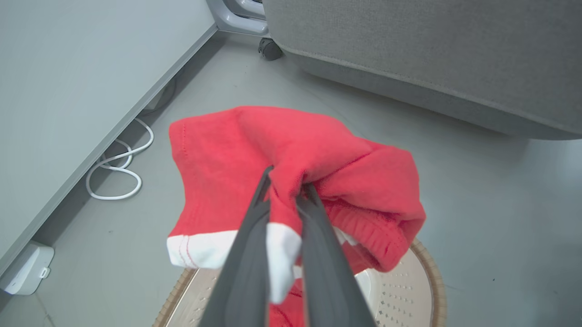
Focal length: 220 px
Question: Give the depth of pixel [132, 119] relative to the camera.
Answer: around 494 mm

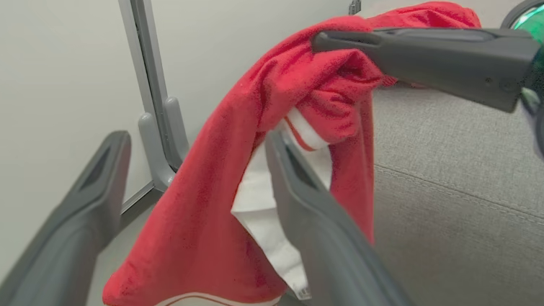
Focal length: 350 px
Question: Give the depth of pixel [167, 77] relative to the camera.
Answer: around 723 mm

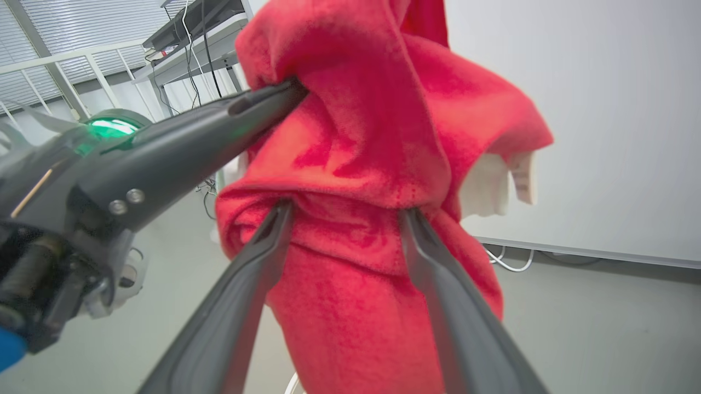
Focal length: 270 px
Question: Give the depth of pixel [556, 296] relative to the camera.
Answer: around 585 mm

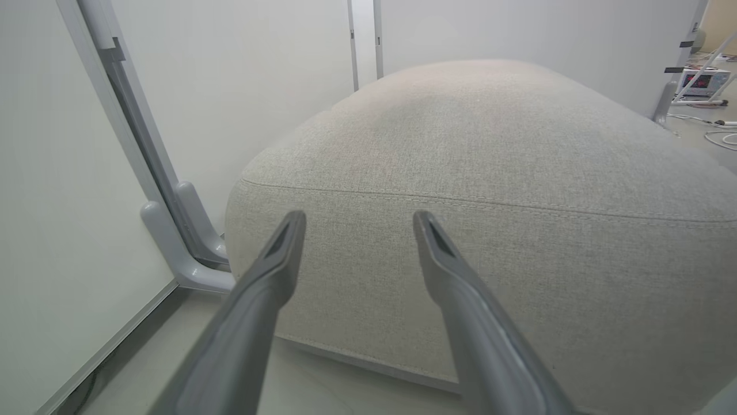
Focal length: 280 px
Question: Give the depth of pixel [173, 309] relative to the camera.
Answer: around 584 mm

